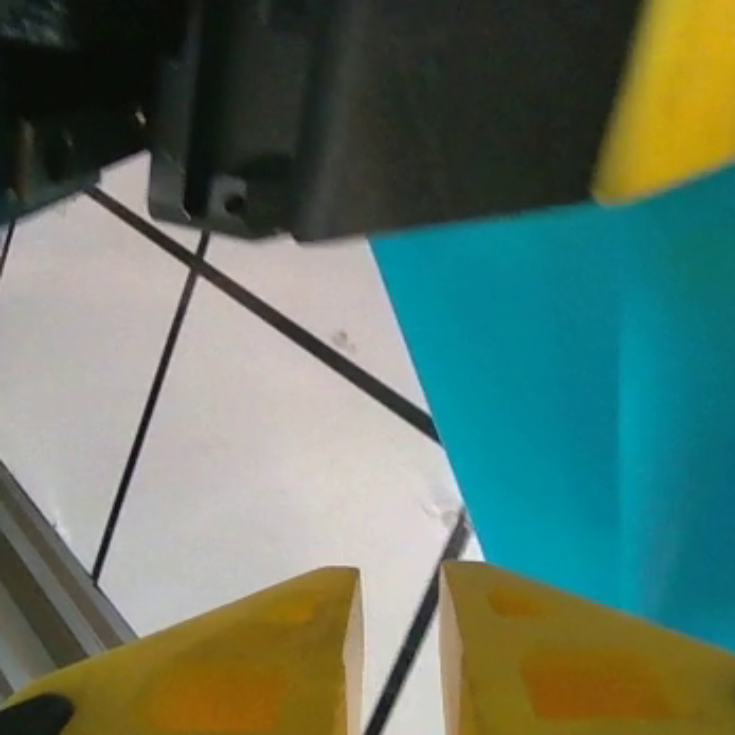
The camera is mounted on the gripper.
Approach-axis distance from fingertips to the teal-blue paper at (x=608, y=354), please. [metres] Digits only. 0.056
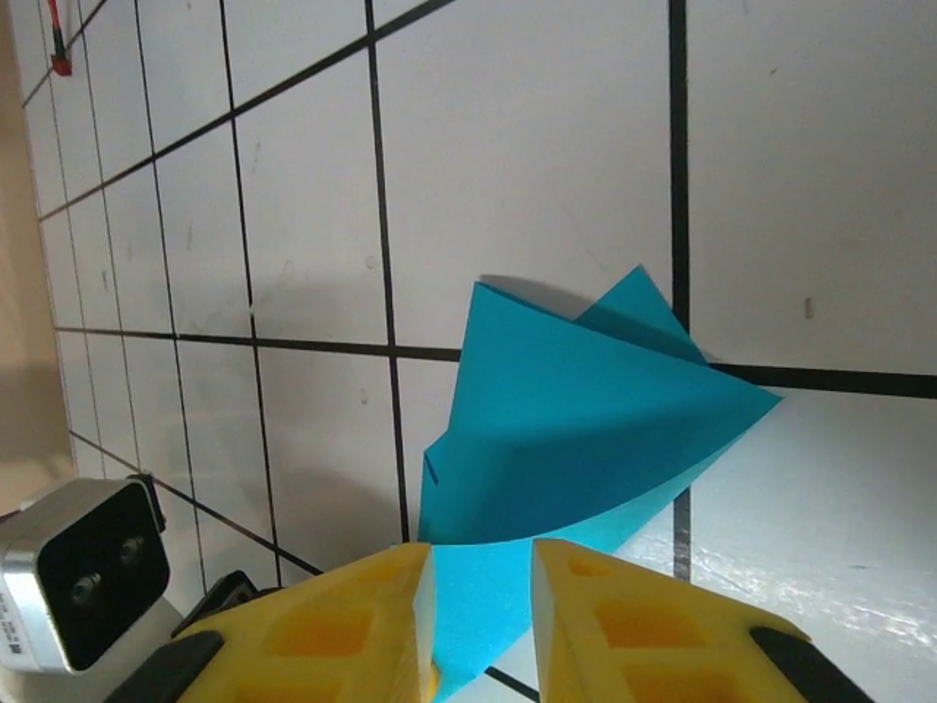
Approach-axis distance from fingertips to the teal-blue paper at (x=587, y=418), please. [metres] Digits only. 0.053
